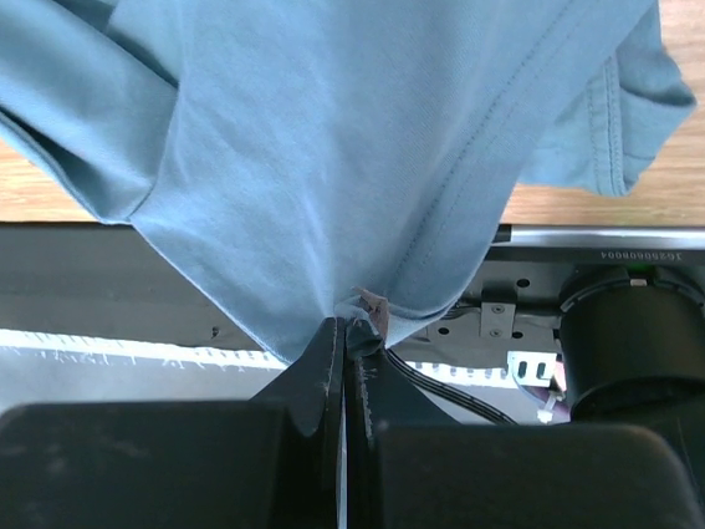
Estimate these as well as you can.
In this picture, how far from the camera is the spot at (530, 264)? I need it in centimeters. Format: JSON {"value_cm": 23.9}
In this picture, how far from the camera is the grey-teal t-shirt @ (328, 117)? I need it in centimeters. Format: JSON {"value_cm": 19.0}
In this picture, how far from the camera is the spot at (21, 308)? I need it in centimeters. Format: JSON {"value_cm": 36.6}
In this picture, how far from the camera is the spot at (148, 298)? I need it in centimeters. Format: JSON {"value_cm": 32.5}
In this picture, how far from the camera is the spot at (520, 350)? I need it in centimeters. Format: JSON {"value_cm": 28.6}
